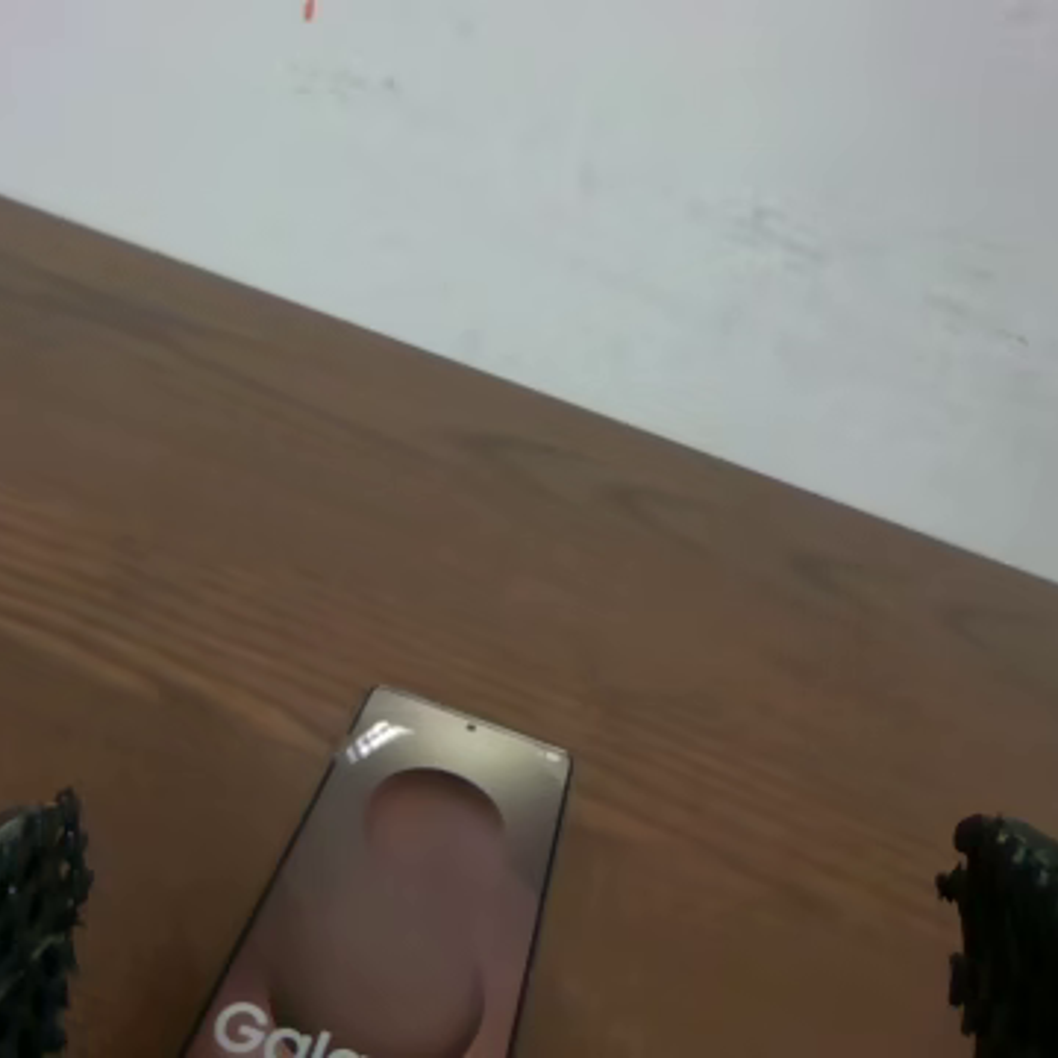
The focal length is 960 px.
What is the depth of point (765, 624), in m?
0.481
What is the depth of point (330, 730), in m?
0.327
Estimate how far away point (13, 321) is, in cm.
47.4
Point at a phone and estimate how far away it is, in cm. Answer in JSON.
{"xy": [380, 956], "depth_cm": 26.5}
